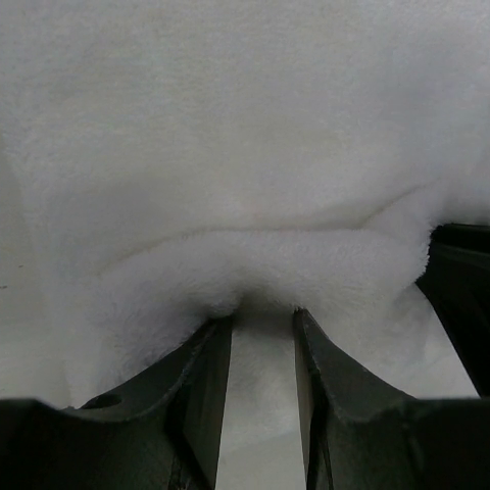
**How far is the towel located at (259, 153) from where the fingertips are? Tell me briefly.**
The gap between the jaw tips and the towel located at (259, 153) is about 2.3 in.

